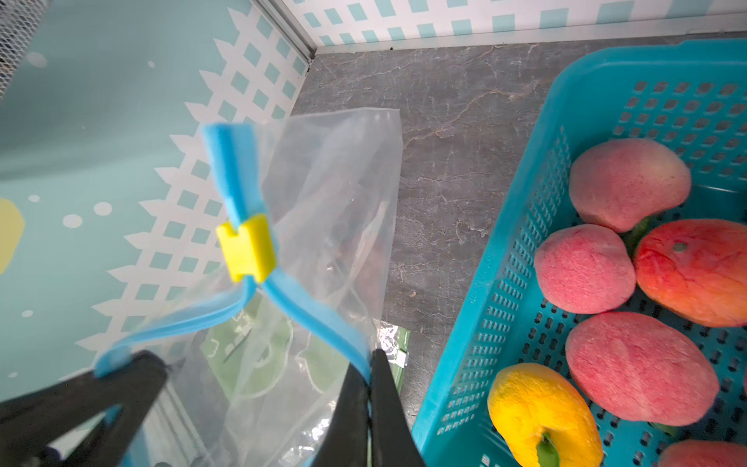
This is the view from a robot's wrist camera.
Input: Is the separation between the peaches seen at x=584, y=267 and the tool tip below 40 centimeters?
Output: yes
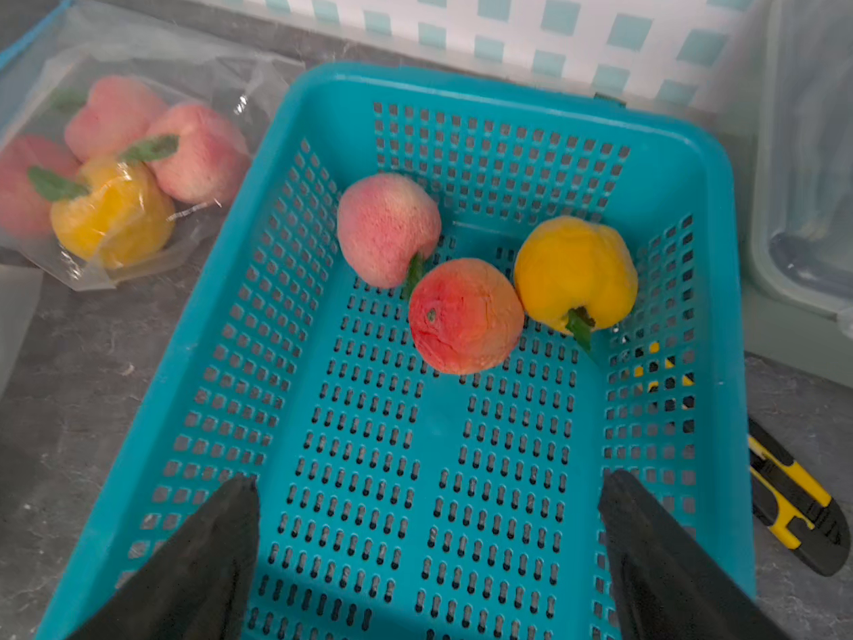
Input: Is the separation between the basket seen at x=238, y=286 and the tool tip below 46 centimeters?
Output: yes
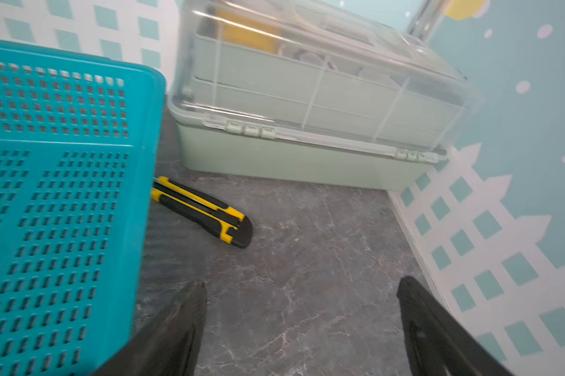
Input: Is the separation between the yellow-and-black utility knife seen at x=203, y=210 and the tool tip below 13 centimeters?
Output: no
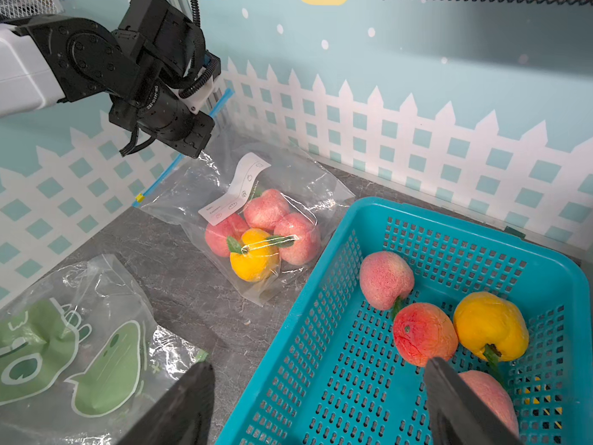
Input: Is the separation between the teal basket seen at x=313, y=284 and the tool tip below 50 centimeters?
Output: yes
